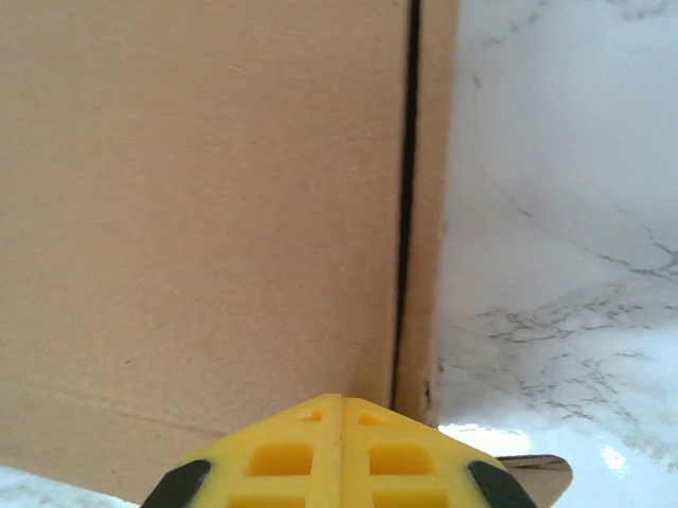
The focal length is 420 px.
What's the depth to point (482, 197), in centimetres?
About 14.0 centimetres from the camera.
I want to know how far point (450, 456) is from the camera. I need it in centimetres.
The camera is 6.7 centimetres from point (450, 456).
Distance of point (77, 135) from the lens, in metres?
Roughly 0.178 metres.
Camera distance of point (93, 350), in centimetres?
Depth: 18.8 centimetres.
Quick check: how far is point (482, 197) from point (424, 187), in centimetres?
Close to 2.0 centimetres.
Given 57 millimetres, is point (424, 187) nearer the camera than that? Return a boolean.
false
